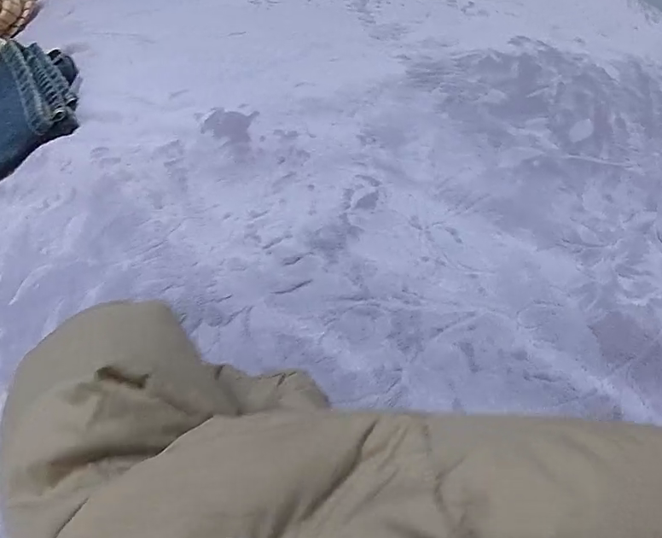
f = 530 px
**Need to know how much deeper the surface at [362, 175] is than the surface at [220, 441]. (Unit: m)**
0.194 m.

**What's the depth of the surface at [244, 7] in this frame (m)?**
0.622 m.

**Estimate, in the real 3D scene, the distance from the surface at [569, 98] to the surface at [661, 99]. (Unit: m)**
0.085 m.

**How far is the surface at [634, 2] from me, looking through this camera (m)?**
0.508 m.

